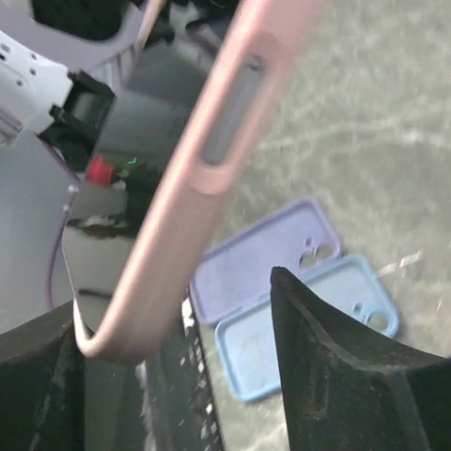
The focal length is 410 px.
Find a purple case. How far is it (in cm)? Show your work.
Pixel: (289, 241)
Edges: (191, 298), (328, 222)
Span in the image = sqrt((328 - 191)^2 + (298 - 222)^2) = 157 px
True span ≈ 15.7 cm
Depth = focal length * true span / span in the image = 410 * 15.7 / 157 = 41.0 cm
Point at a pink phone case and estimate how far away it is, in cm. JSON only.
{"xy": [273, 23], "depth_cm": 6.1}
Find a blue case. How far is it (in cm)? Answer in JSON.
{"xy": [342, 281], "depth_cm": 35.6}
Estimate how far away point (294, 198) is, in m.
0.421
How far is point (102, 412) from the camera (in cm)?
10.8
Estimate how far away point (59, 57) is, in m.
0.701
